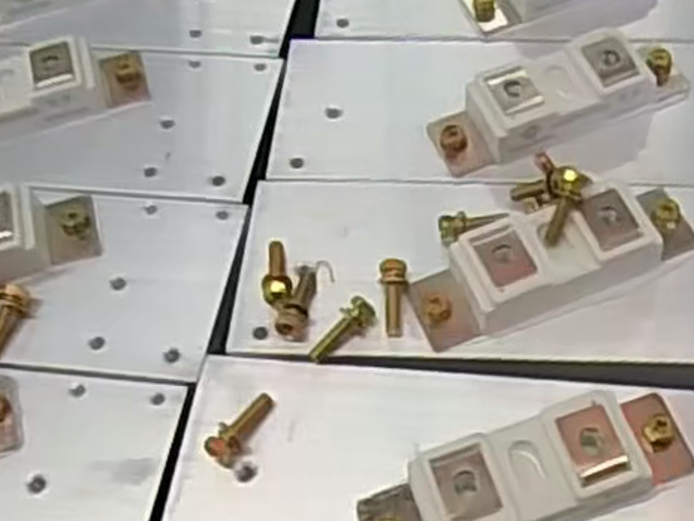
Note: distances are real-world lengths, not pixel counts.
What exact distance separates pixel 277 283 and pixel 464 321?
58 mm

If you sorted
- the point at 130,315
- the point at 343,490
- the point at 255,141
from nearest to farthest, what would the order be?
1. the point at 343,490
2. the point at 130,315
3. the point at 255,141

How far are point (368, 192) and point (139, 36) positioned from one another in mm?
116

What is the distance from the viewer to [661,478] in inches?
10.46

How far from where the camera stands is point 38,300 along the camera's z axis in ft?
1.068

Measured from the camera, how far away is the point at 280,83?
14.35 inches

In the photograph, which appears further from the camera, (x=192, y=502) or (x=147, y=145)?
(x=147, y=145)

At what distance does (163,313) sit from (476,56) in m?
0.144

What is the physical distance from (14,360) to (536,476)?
0.532ft

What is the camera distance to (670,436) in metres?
0.269

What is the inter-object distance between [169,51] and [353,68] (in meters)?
0.069

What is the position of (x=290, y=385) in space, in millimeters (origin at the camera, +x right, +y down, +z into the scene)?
(-16, 37, 298)

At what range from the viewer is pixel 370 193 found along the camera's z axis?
1.098ft

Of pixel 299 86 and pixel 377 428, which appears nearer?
pixel 377 428

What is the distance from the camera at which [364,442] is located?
0.930 feet

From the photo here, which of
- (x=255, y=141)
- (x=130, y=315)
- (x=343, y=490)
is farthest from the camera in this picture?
(x=255, y=141)

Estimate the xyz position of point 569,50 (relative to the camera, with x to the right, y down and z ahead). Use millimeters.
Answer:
(76, -72, 338)

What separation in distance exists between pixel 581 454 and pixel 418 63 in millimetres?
165

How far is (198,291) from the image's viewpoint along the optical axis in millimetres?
320

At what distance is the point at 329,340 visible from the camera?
301mm

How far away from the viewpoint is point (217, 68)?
0.372 m

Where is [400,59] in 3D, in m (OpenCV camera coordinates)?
(0.019, -0.074, 0.365)
